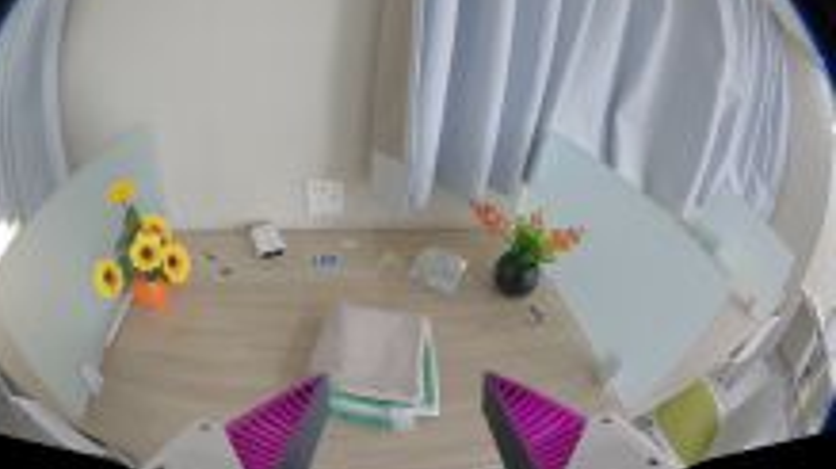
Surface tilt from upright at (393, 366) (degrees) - 87°
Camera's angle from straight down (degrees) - 57°
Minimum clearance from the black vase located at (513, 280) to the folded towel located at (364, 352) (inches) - 7.9 inches
